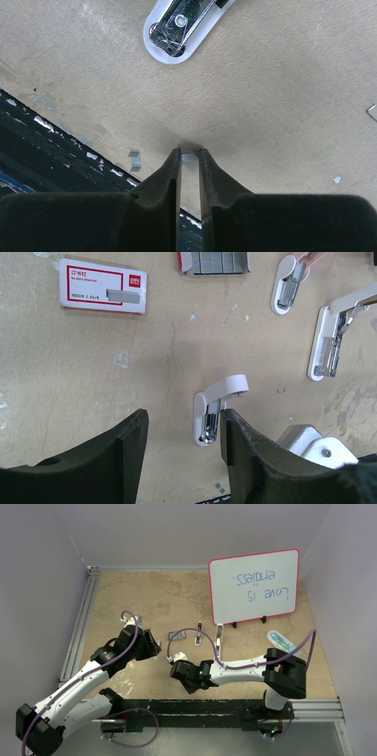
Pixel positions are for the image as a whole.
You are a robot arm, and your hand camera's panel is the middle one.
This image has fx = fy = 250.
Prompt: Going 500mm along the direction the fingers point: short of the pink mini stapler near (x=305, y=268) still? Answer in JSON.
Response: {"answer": false}

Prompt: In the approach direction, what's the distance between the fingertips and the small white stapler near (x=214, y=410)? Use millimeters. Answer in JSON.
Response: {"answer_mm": 74}

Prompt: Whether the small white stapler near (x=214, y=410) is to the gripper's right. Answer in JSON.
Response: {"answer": true}

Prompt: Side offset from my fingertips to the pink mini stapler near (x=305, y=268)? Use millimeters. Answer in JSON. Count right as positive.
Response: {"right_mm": 132}

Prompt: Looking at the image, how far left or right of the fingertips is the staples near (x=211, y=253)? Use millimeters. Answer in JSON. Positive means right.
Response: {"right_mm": 19}

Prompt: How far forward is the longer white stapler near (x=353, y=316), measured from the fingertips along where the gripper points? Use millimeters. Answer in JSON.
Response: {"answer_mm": 189}

